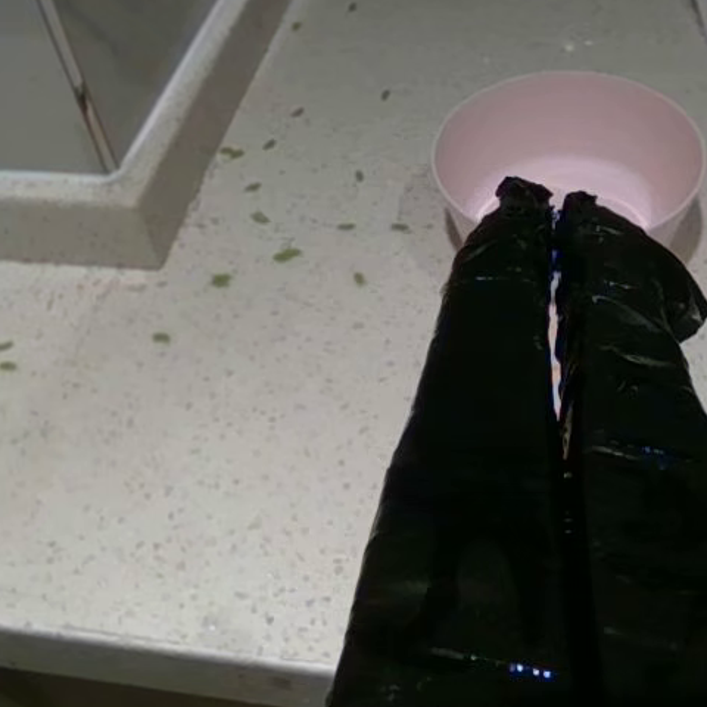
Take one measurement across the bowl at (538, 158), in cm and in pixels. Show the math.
Actual size ~ 11.9 cm
Endpoints: (432, 151), (706, 169)
Size in the image = sqrt((706 - 432)**2 + (169 - 151)**2) = 275 px
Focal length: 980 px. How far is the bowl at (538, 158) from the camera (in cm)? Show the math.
Depth = focal length * actual size / size in the image = 980 * 11.9 / 275 = 42.4 cm
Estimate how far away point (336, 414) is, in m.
0.381
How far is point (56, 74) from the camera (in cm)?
38.3
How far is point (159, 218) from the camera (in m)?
0.434
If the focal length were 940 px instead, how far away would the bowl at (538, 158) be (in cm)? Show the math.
Depth = focal length * actual size / size in the image = 940 * 11.9 / 275 = 40.7 cm
